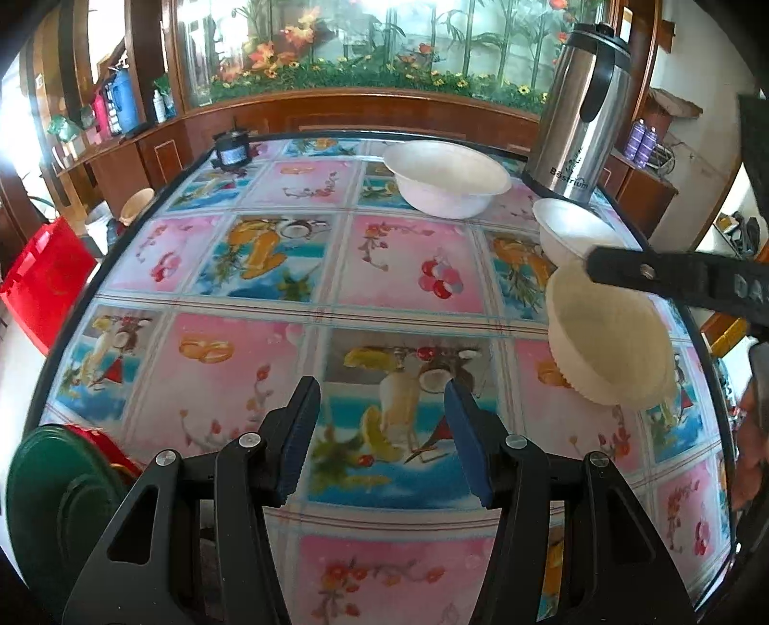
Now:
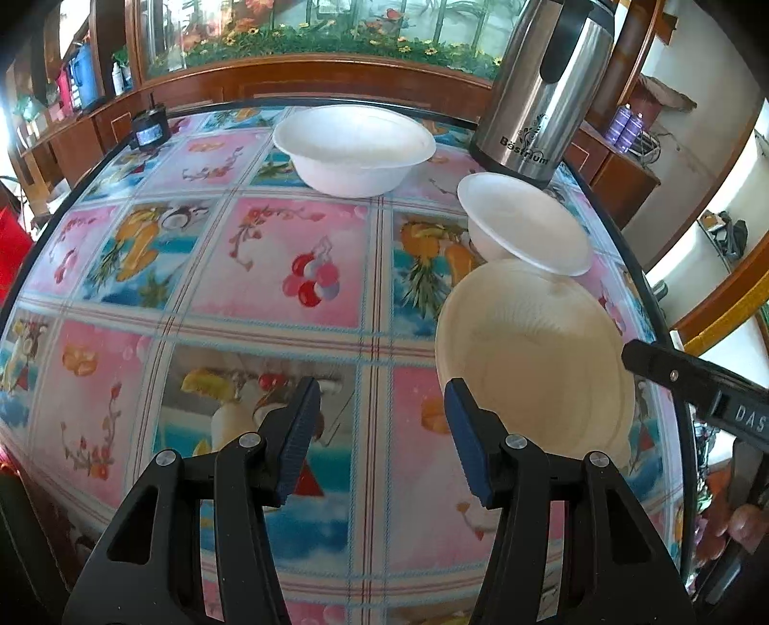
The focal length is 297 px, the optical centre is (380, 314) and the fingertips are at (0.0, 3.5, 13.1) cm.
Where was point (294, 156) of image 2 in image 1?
[403, 184]
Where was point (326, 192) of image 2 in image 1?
[431, 213]
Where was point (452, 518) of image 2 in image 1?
[568, 448]
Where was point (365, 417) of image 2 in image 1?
[502, 374]
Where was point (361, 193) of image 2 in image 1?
[460, 215]
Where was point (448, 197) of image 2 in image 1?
[518, 219]
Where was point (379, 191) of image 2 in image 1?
[473, 213]
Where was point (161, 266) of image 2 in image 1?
[294, 267]
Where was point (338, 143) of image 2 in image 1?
[444, 174]
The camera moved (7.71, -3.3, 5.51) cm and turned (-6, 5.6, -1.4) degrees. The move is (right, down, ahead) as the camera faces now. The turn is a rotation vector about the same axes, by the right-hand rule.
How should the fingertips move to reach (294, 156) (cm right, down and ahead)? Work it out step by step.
Same point in image 1: (403, 184)
Lens distortion: too large to triangulate
Depth by eye ≈ 19.9 cm
Right of the camera ≈ -6.6 cm
Down from the camera ≈ -12.1 cm
Offset = (right, down, depth) - fingertips = (-6.6, -12.1, 19.9) - (0.0, 3.5, 13.1) = (-6.6, -15.6, 6.8) cm
Between the fingers? no
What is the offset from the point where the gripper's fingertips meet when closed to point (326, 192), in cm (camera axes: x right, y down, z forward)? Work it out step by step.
Same point in image 1: (431, 213)
Lens distortion: too large to triangulate
Depth by eye ≈ 24.5 cm
Right of the camera ≈ -4.9 cm
Down from the camera ≈ -10.8 cm
Offset = (right, down, depth) - fingertips = (-4.9, -10.8, 24.5) - (0.0, 3.5, 13.1) = (-4.9, -14.3, 11.4) cm
Between the fingers? no
